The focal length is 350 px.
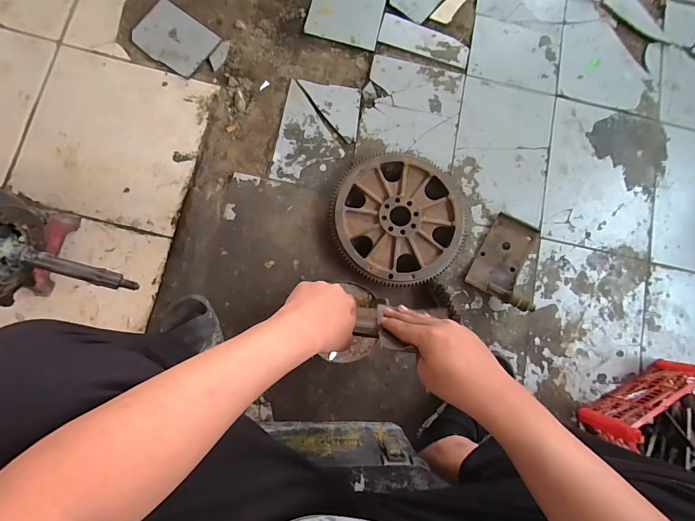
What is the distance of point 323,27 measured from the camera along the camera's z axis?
86.0 cm

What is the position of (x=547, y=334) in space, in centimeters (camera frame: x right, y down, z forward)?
(47.8, 17.7, 82.6)

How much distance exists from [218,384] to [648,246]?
1039mm

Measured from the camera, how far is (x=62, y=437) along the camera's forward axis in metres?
0.259

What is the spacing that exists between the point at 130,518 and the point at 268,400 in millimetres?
531

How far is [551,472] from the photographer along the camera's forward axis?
307mm

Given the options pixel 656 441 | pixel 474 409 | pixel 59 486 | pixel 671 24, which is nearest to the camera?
pixel 59 486

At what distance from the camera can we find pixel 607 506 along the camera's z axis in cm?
28.7

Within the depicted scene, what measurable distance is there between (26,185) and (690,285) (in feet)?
5.123

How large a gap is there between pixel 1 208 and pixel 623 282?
121.5 centimetres

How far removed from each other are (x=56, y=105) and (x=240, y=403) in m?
0.892

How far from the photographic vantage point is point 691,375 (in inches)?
28.33

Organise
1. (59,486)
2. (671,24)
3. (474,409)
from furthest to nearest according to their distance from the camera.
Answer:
(671,24)
(474,409)
(59,486)

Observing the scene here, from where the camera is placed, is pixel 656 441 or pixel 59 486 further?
pixel 656 441

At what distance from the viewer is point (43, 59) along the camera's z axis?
2.648 feet

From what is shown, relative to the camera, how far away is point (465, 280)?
2.708 feet

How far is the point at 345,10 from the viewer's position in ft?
2.853

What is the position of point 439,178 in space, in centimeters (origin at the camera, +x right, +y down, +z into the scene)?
(21.7, -19.3, 81.9)

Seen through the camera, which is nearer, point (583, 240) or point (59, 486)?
point (59, 486)

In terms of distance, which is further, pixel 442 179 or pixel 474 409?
pixel 442 179

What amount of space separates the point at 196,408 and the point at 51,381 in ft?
0.440

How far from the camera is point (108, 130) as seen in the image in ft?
2.672

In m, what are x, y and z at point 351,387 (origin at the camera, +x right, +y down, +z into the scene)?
(0.009, 0.286, 0.786)
